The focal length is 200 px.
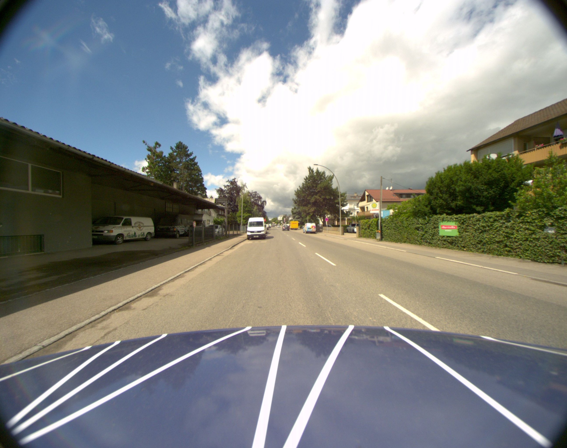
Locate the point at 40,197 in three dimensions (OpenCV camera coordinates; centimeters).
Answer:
(-1101, -128, 899)

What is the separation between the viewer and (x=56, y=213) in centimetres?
959

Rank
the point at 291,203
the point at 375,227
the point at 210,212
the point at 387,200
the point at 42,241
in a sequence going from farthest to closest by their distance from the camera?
1. the point at 291,203
2. the point at 210,212
3. the point at 387,200
4. the point at 375,227
5. the point at 42,241

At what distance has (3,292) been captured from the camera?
15.6 feet

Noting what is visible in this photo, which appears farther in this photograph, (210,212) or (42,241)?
(210,212)

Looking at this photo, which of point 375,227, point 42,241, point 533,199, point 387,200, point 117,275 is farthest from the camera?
point 387,200

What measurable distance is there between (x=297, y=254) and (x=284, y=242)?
827 cm

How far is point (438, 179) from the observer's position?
1120 cm

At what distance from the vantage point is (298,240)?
61.2 feet

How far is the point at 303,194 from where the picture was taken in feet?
122

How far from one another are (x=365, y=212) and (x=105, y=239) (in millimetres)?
49517

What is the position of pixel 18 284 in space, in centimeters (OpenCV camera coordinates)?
(-708, 154, 530)

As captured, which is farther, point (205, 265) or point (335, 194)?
point (335, 194)

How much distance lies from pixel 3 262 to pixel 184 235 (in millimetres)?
15256

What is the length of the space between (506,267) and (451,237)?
3.97 metres

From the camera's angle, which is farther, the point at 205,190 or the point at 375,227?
the point at 205,190

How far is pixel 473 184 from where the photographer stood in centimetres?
943

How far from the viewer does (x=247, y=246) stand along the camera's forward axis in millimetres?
16043

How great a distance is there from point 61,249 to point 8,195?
9.83 feet

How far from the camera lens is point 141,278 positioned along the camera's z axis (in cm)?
633

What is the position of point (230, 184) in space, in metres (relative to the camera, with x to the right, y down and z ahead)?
(-17.64, -13.63, 65.24)

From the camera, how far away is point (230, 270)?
7744 mm

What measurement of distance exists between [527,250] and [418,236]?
5719mm
